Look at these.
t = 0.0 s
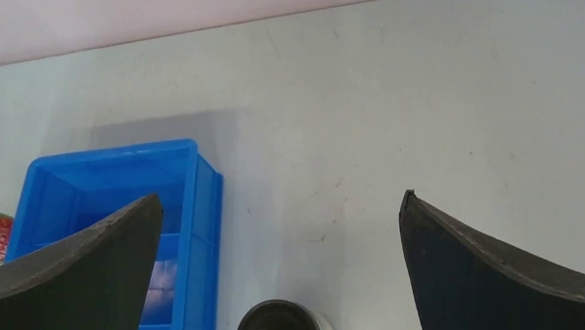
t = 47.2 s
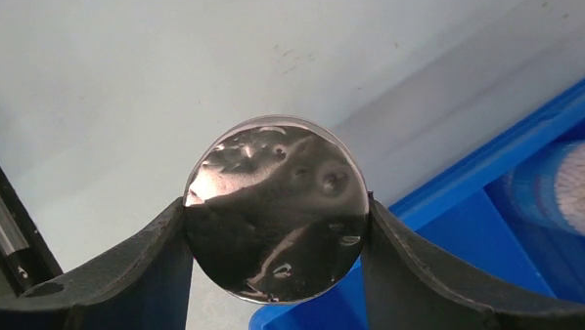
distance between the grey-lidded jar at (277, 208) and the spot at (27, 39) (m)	0.339
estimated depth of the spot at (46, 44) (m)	0.351
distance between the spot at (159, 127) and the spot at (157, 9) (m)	0.099
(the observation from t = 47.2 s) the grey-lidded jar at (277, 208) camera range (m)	0.126
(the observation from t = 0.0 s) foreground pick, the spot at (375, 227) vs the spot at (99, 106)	spot at (375, 227)
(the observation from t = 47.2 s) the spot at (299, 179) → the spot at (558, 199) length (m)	0.193
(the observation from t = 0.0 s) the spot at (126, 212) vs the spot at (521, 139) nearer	spot at (126, 212)
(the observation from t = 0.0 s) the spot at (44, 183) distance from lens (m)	0.454
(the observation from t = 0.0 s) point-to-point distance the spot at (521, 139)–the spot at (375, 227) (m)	0.175
